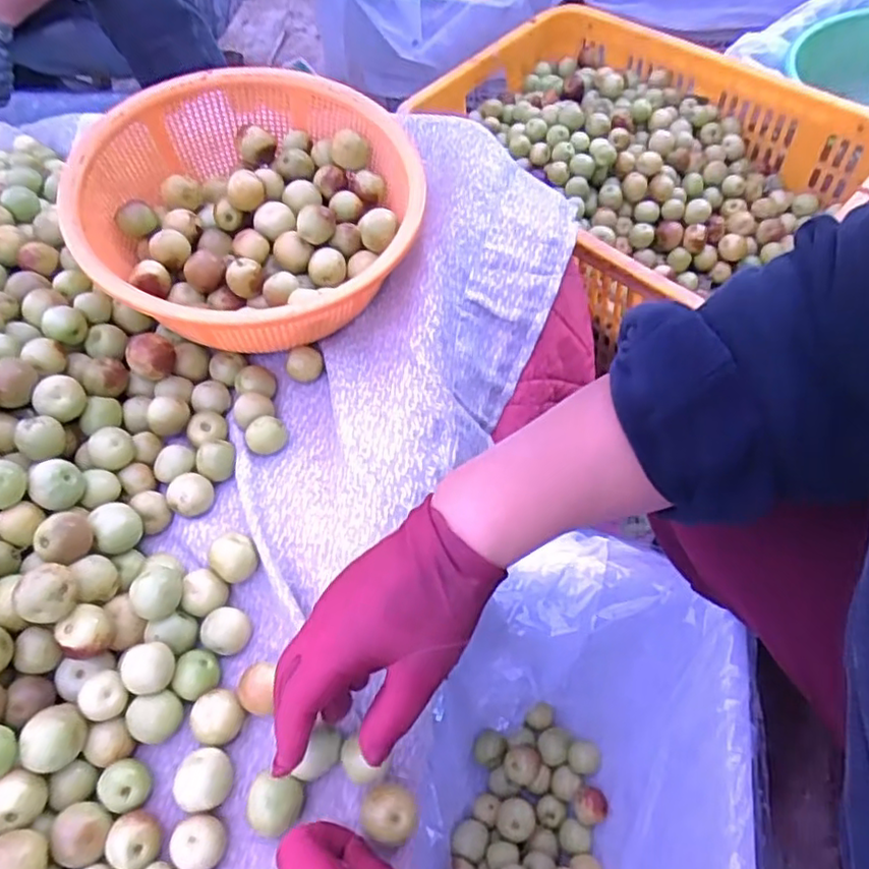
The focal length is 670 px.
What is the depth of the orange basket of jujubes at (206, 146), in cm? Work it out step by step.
Edges: (56, 206), (426, 206)
Physical size ≈ 29.5 cm
Size in pixels = 426 - 56 = 370 px
Depth = focal length · physical size / size in pixels = 670 · 29.5 / 370 = 53.4 cm
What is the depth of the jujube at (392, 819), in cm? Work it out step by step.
Edges: (388, 781), (388, 848)
Physical size ≈ 3.6 cm
Size in pixels = 848 - 781 = 67 px
Depth = focal length · physical size / size in pixels = 670 · 3.6 / 67 = 36.0 cm
